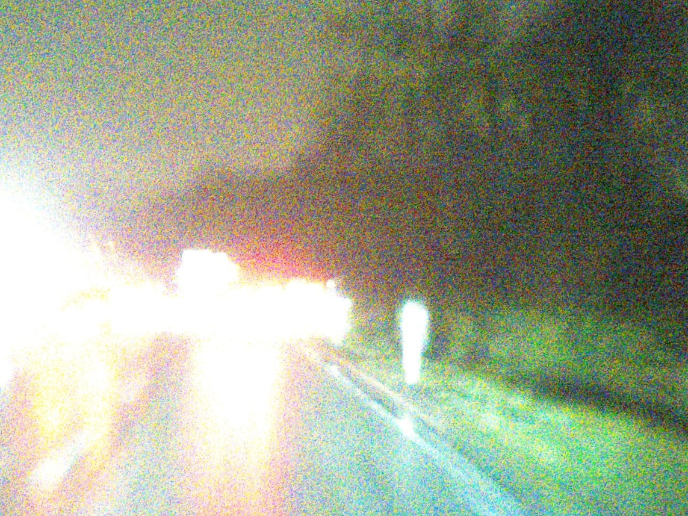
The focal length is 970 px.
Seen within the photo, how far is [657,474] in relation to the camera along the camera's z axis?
810 centimetres

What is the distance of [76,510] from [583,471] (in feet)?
13.7

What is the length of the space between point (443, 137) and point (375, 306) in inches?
359

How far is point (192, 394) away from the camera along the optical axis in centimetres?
1367

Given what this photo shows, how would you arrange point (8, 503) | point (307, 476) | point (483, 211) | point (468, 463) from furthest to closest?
point (483, 211), point (468, 463), point (307, 476), point (8, 503)

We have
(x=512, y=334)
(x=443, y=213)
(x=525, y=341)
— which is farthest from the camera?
(x=443, y=213)

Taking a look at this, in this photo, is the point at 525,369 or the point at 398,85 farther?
the point at 398,85

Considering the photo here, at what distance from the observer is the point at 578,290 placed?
2228 cm

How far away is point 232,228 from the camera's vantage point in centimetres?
7460

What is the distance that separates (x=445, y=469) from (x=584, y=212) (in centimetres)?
1863

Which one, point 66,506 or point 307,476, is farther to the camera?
point 307,476

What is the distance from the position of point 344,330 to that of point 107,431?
799 inches

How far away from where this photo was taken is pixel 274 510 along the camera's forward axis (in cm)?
661

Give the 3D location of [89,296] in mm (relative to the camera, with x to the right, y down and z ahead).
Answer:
(-5955, 853, 22461)

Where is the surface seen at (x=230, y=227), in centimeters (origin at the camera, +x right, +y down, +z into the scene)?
(-878, -223, 7452)

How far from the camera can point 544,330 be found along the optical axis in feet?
63.2

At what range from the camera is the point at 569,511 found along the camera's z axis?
695 centimetres

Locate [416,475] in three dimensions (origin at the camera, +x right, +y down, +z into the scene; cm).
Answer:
(60, 173, 813)

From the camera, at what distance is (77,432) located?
32.4 ft

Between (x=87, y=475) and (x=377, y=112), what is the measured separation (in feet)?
95.5

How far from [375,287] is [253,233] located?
34241mm

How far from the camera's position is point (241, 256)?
2939 inches
